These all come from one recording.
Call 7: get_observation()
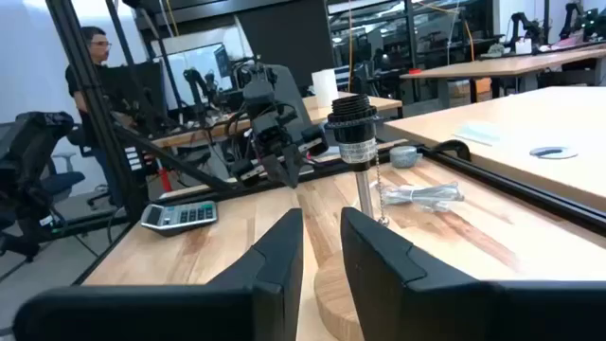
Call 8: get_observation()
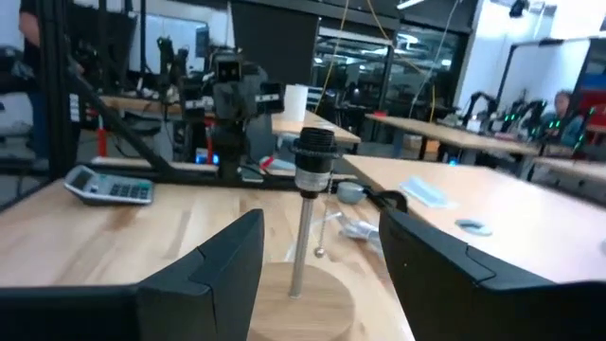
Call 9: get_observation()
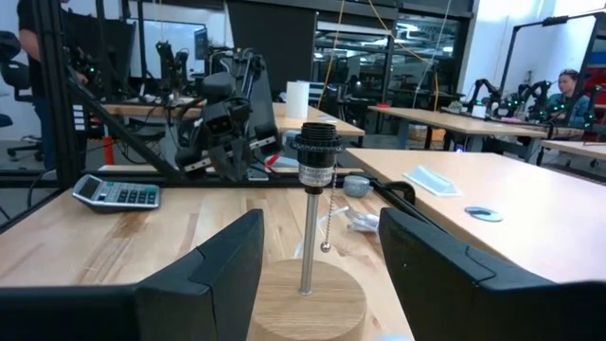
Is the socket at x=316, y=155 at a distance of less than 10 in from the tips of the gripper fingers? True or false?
True
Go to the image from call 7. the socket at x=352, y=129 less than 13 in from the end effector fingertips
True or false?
True
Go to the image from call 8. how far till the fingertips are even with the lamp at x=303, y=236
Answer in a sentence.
Ignoring sideways offset, the lamp at x=303, y=236 is ahead of the fingertips along the tool axis by 7.4 in.
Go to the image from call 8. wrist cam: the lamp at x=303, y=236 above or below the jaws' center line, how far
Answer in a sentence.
In the eye-in-hand camera, the up/down gap between the gripper's aim and the lamp at x=303, y=236 is 5.1 in down.
